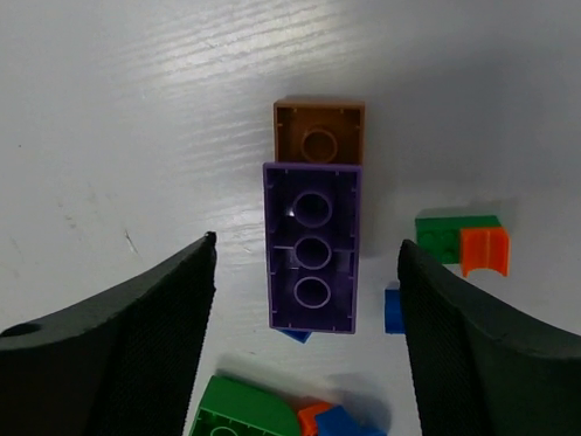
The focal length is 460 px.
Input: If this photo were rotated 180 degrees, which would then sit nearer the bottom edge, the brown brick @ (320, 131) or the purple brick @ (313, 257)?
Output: the brown brick
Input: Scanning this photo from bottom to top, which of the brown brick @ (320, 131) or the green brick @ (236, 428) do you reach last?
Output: the brown brick
